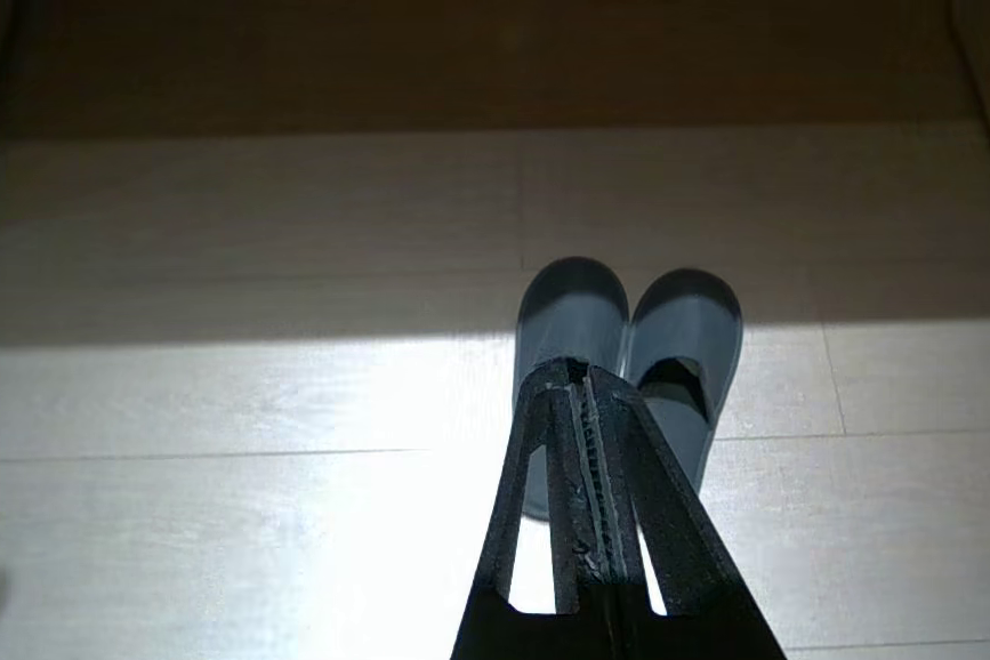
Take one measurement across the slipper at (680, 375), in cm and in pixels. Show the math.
True size ≈ 10.1 cm
Edge pixels: (628, 360), (728, 390)
Apparent size = √((728 - 628)² + (390 - 360)²) = 104 px
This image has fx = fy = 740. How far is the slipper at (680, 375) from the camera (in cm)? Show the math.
Distance = focal length · true size / apparent size = 740 · 10.1 / 104 = 71.9 cm
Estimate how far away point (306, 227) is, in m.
0.801
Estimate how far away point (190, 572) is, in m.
0.664
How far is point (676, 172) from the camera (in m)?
0.831
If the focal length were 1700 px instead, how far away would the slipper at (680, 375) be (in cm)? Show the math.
Distance = focal length · true size / apparent size = 1700 · 10.1 / 104 = 165.1 cm
